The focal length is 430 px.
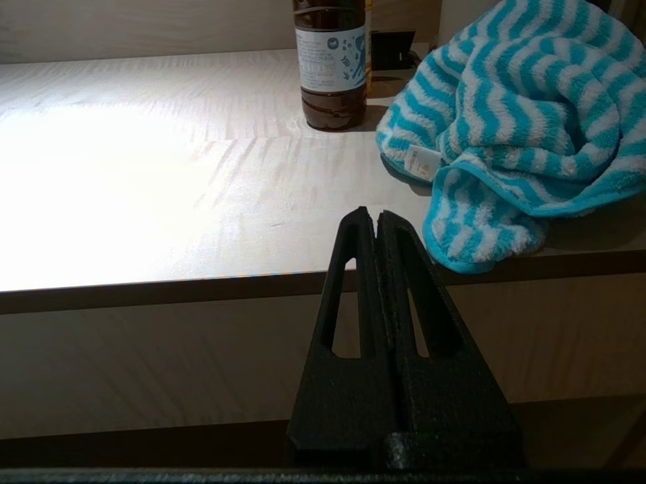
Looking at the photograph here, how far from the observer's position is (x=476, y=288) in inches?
11.07

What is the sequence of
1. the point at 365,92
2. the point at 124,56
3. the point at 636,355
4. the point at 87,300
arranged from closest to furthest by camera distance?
the point at 87,300 < the point at 636,355 < the point at 365,92 < the point at 124,56

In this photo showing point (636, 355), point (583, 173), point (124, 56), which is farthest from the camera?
point (124, 56)

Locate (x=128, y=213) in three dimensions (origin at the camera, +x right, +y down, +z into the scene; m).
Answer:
(-0.149, -0.022, 0.338)

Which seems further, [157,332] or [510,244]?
[157,332]

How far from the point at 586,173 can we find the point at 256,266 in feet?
0.68

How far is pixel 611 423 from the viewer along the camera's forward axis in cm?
43.2

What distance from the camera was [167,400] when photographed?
35.0cm

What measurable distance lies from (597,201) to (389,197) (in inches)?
5.48

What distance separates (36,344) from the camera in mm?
306

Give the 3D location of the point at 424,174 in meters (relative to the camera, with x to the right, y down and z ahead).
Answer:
(0.076, -0.051, 0.323)

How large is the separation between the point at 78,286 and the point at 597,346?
1.218 feet

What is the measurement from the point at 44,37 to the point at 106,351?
0.60 metres

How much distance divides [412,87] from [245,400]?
283 mm

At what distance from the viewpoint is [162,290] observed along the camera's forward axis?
10.95 inches

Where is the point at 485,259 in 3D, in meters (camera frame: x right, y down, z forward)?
(0.095, 0.010, 0.248)

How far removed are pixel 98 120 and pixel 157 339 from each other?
1.018 ft

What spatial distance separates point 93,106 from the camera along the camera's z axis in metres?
0.53

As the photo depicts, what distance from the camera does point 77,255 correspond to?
0.30m

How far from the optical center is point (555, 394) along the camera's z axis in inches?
14.13

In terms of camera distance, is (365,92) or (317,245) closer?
(317,245)

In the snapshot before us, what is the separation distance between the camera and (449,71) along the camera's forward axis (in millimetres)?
317
